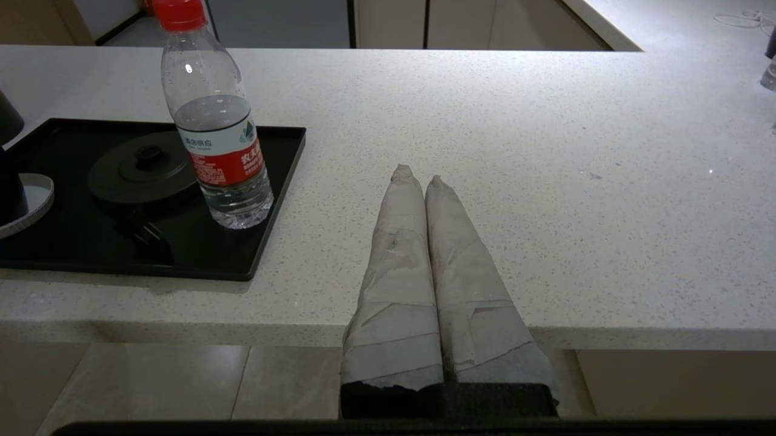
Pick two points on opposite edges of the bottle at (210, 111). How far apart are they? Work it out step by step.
True size: about 6.1 cm
Endpoints: (174, 121), (247, 101)
Apparent size = sqrt((247 - 174)^2 + (121 - 101)^2) = 76 px
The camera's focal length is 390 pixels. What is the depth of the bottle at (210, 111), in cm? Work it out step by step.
Depth = focal length * true size / apparent size = 390 * 6.1 / 76 = 31.3 cm
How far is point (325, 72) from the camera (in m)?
0.685
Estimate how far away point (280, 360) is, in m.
1.139
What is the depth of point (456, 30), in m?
1.891
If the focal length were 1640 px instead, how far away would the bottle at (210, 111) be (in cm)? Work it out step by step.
Depth = focal length * true size / apparent size = 1640 * 6.1 / 76 = 131.6 cm
